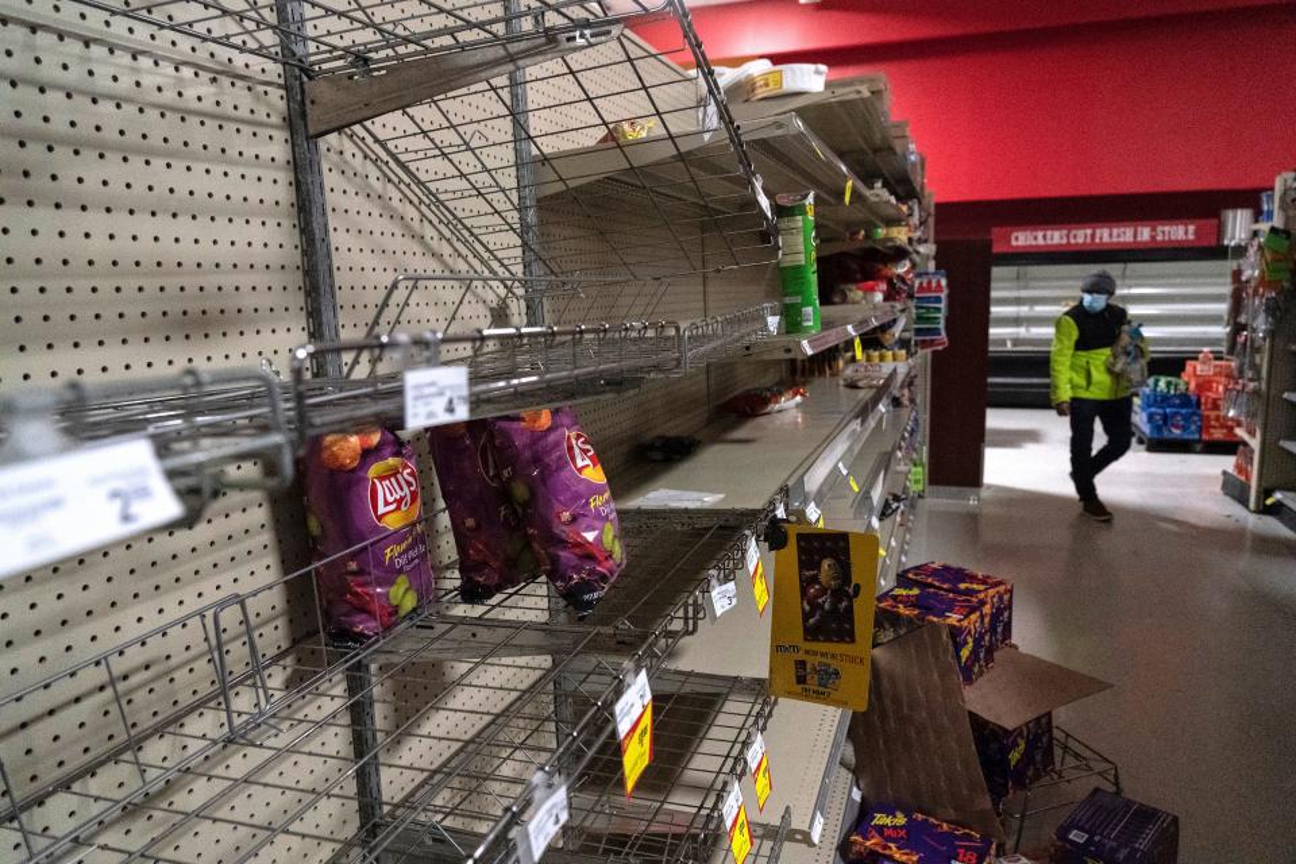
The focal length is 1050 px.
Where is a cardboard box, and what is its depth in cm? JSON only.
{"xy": [920, 736], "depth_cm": 273.6}
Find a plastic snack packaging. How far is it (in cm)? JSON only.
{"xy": [369, 529], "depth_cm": 144.2}
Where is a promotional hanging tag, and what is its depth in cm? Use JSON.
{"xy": [824, 617], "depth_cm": 193.5}
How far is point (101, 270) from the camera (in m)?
1.304
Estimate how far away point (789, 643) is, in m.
1.954
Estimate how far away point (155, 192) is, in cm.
136.3
